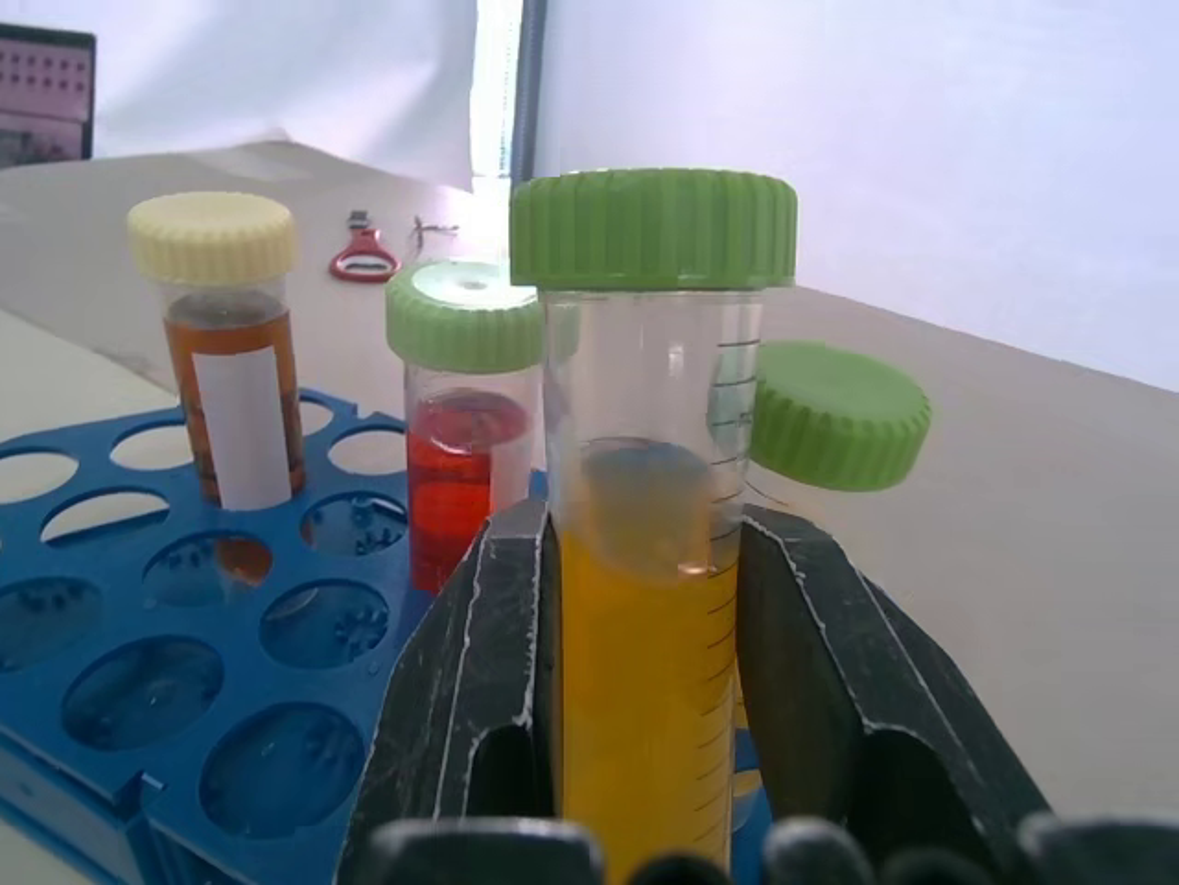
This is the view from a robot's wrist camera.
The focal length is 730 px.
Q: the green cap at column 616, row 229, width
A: 1.1 centimeters
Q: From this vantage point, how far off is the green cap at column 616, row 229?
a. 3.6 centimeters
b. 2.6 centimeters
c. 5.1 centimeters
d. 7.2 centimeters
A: d
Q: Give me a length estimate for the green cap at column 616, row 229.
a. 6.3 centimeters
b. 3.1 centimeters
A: b
